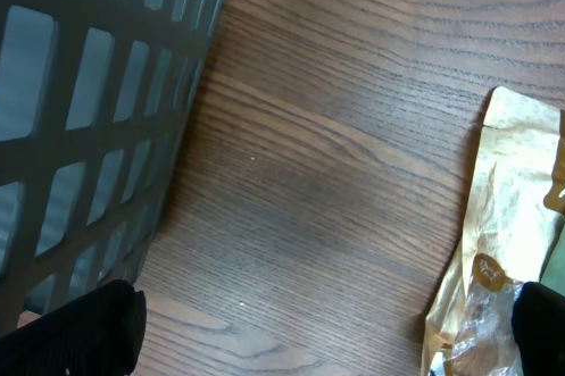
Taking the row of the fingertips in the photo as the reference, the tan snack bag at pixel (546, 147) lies above it.
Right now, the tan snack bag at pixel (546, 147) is 19 cm from the gripper tips.
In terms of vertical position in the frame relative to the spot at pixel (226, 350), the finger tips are further up.
